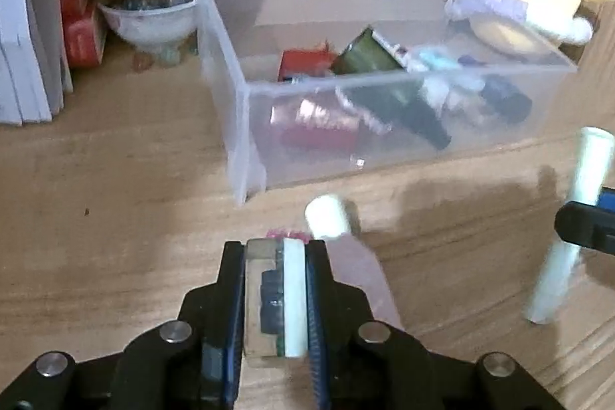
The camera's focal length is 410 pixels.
Can I get the width of the white cap @ <327, 214> (millimetres)?
Answer:
21
